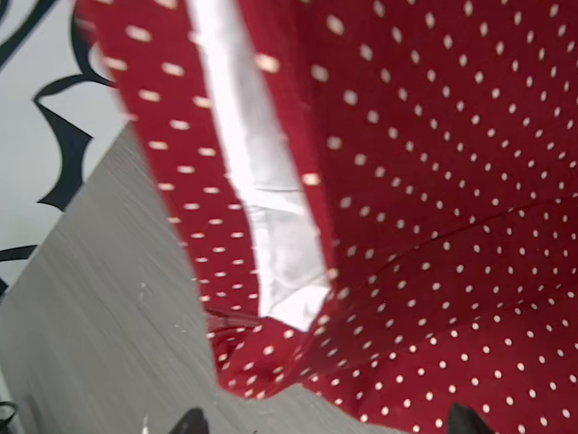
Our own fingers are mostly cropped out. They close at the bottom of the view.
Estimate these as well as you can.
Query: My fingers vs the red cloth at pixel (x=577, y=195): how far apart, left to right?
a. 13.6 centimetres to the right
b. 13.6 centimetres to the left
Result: a.
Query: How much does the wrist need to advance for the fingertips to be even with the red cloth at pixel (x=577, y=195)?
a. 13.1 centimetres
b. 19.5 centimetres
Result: a.
